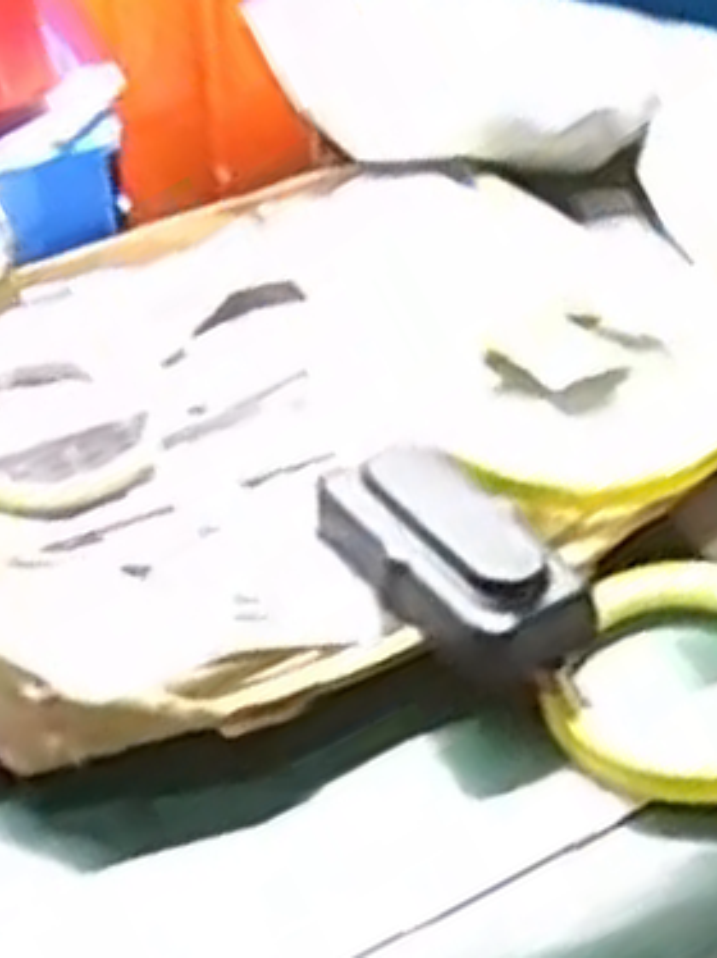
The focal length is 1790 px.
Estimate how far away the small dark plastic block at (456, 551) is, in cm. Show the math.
Endpoints: (348, 468), (562, 667)
Actual size ≈ 9.6 cm
Size in the image = sqrt((562 - 348)^2 + (667 - 468)^2) = 292 px
Depth = focal length * actual size / size in the image = 1790 * 9.6 / 292 = 58.8 cm
